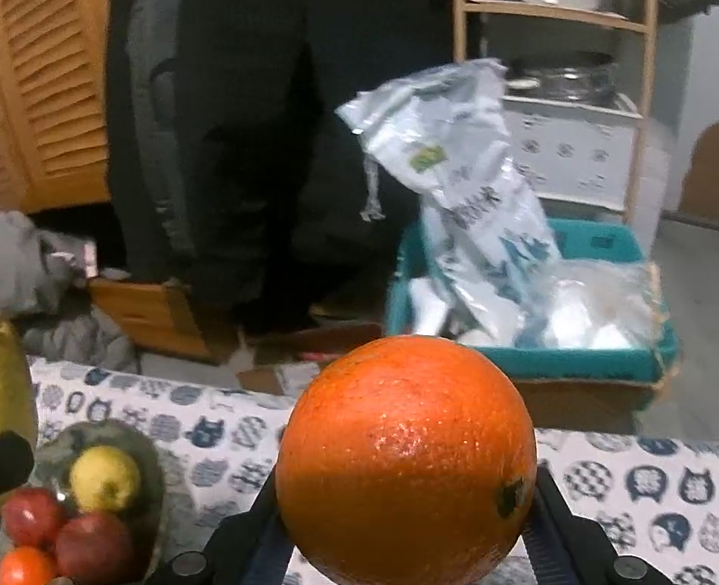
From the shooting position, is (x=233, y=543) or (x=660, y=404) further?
(x=660, y=404)

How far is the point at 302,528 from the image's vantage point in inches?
3.31

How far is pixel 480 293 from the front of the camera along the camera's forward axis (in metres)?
0.57

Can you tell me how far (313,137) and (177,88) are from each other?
7.85 inches

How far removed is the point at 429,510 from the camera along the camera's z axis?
0.08 m

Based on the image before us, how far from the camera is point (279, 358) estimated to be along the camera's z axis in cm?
89.4

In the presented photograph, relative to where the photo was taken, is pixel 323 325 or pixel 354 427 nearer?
pixel 354 427

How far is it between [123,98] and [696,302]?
1.38 m

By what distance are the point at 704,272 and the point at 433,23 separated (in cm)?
111.5

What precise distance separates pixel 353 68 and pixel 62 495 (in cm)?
59.5

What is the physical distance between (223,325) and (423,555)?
98.5 centimetres

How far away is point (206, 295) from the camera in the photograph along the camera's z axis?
26.45 inches

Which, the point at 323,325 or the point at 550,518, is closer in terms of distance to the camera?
the point at 550,518

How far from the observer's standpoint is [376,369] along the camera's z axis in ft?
0.31

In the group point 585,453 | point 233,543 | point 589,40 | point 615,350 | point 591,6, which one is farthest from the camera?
point 589,40

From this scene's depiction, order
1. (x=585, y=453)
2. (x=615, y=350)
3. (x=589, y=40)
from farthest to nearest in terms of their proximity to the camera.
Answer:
(x=589, y=40) > (x=615, y=350) > (x=585, y=453)

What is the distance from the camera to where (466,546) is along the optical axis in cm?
7.8

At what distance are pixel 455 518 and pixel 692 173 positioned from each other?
66.39 inches

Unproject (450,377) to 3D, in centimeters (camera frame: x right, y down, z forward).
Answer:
(1.8, 1.7, 9.1)

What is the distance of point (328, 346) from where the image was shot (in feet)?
2.85

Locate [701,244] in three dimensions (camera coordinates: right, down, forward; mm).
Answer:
(1130, -206, 1260)

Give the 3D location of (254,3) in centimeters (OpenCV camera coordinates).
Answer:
(-13.6, -35.8, 48.5)

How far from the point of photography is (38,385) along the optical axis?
51.2 centimetres
